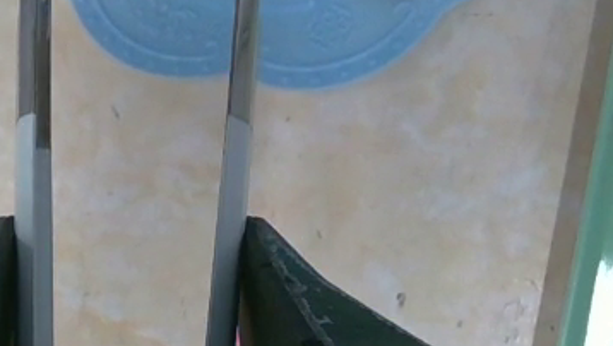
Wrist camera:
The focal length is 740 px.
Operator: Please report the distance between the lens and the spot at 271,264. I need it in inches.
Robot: 5 inches from the camera.
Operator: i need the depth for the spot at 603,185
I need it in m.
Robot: The depth is 0.33 meters.
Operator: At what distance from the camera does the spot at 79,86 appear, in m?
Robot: I'd estimate 0.35 meters.
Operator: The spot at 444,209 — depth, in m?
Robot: Looks like 0.34 meters.
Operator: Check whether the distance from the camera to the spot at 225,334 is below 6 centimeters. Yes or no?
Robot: No.
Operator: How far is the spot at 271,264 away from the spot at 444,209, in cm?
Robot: I get 23 centimeters.
